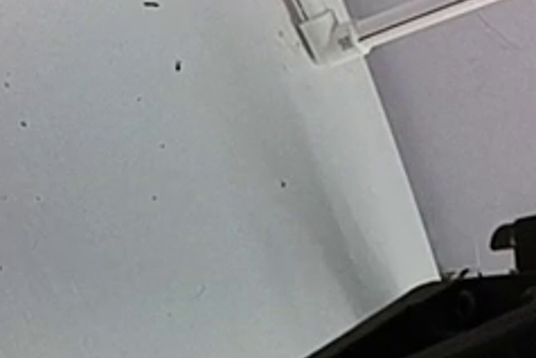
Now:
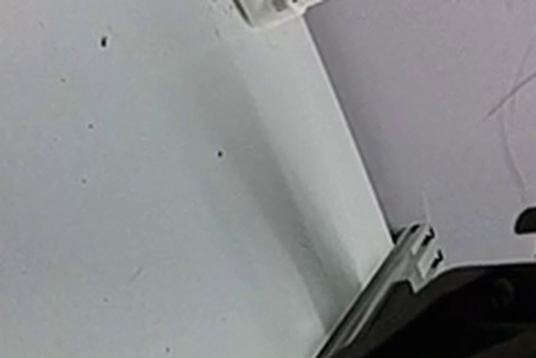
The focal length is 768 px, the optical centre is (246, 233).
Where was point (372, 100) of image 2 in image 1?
[429, 143]
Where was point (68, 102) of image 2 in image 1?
[143, 121]
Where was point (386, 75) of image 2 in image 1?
[443, 120]
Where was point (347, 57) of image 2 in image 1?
[406, 100]
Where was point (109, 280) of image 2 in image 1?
[174, 296]
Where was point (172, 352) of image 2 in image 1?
out of view
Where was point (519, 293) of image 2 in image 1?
moved
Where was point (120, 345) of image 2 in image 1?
out of view
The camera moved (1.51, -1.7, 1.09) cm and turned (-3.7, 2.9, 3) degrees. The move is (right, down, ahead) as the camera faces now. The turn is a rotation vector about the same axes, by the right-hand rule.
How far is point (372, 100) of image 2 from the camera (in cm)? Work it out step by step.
In image 1: (429, 143)
Lens distortion: small
Without the rotation = (429, 143) rotated by (3.7, -2.9, -3) degrees = (384, 85)
Shift in y = 85 - 100 = -15 px
Pixels from centre = 85 - 233 = -148 px
Depth = (focal length * move down - pixels from centre * move ahead) / shift = (768 * (-1.7) - (-148) * 1.09) / (-15) = (-1305.6 - (-161.32)) / (-15) = -1144.28 / (-15) = 76.3 cm
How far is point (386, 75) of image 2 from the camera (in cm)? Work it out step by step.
In image 1: (443, 120)
Lens distortion: too large to triangulate
Depth by eye: about 76.6 cm
